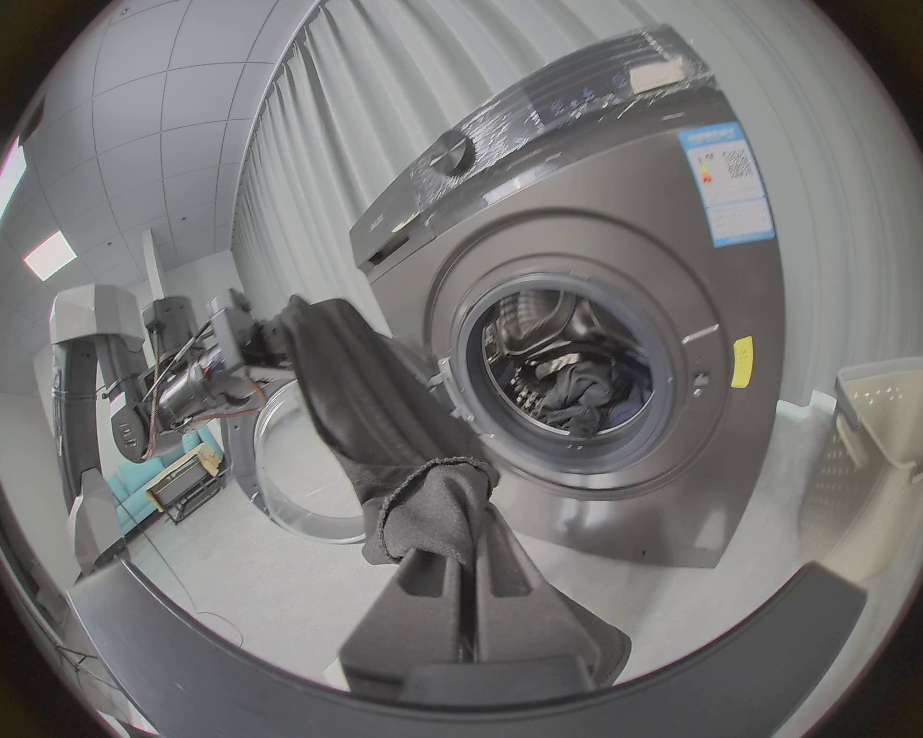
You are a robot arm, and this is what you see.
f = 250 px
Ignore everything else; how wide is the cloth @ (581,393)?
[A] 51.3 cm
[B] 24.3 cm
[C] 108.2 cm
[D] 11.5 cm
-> D
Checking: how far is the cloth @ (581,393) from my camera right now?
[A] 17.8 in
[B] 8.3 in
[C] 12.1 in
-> A
